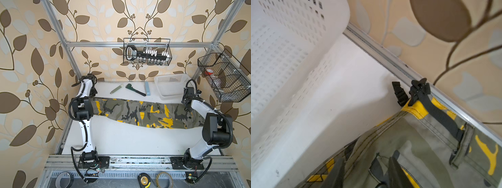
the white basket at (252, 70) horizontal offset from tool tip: 21.0 cm left
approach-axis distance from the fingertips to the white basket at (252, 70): 15.4 cm
